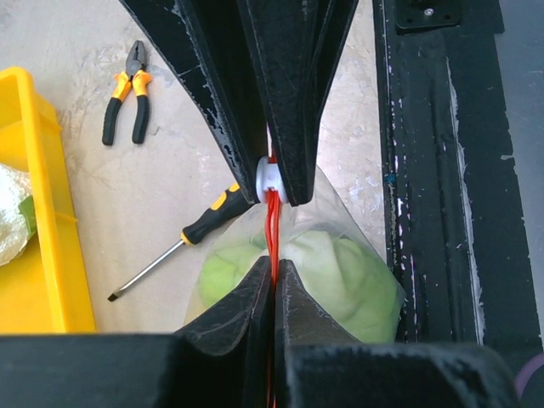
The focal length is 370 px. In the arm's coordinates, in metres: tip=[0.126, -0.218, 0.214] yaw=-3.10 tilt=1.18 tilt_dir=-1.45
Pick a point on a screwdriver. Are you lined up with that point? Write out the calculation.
Screwdriver: at (231, 204)
Going straight down, the gripper lands at: (327, 303)
Gap right in the picture ~ -0.088 m
Gap up in the picture ~ 0.092 m
Picture right, in the arm's axes = (cos(yaw), sin(yaw)) = (cos(-3.10), sin(-3.10)) = (-0.999, -0.042)
Picture up, in the arm's axes = (-sin(yaw), cos(yaw)) = (0.042, -0.999)
Move = gap right * picture right + gap up * picture up = -0.088 * (-0.999, -0.042) + 0.092 * (0.042, -0.999) = (0.092, -0.088) m
Target = tip + move = (0.126, -0.218) + (0.092, -0.088) = (0.218, -0.306) m
Distance to move = sqrt(0.092**2 + (-0.088)**2) = 0.127 m
Lined up (within 0.02 m)? 0.127 >= 0.02, so no
